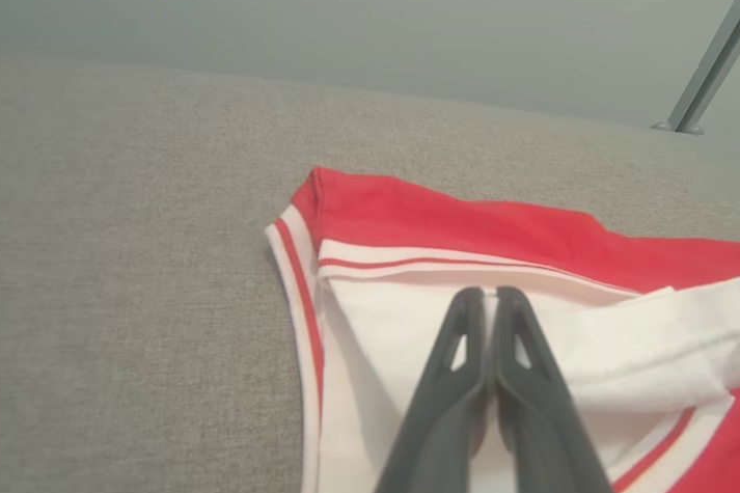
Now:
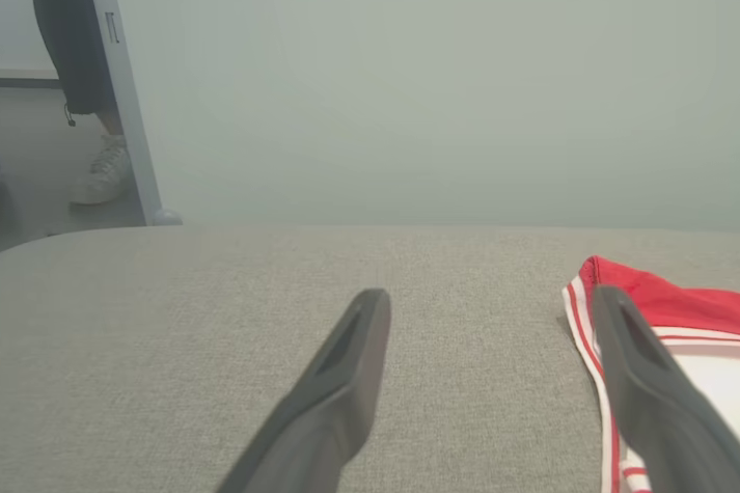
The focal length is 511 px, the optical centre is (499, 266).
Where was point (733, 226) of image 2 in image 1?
[632, 115]
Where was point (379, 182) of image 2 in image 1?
[197, 2]
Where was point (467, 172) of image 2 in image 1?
[326, 5]
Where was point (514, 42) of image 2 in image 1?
out of view
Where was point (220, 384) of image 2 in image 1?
out of view
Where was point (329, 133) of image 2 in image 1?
out of view
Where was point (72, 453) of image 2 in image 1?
out of view
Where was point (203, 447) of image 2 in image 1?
out of view
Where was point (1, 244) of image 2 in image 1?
out of view
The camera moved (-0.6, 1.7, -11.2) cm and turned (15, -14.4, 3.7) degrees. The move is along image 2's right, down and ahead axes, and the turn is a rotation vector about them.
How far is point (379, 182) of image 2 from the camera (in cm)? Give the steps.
In image 1: (197, 2)
Lens distortion: too large to triangulate
Estimated depth ≈ 74.7 cm
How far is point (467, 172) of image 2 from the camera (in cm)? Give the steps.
In image 1: (326, 5)
Lens distortion: small
Without the rotation = (326, 5) rotated by (-15, 14.4, -3.7) degrees = (460, 172)
Parallax in x = 460 − 467 = -7 px, too small to triangulate
Estimated depth ≈ 75.6 cm
